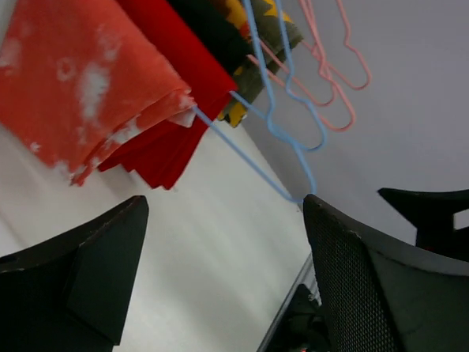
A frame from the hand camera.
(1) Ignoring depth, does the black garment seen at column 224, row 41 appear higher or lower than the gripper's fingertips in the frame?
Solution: higher
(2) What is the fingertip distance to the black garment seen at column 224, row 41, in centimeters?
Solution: 27.2 cm
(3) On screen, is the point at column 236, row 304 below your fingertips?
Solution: yes
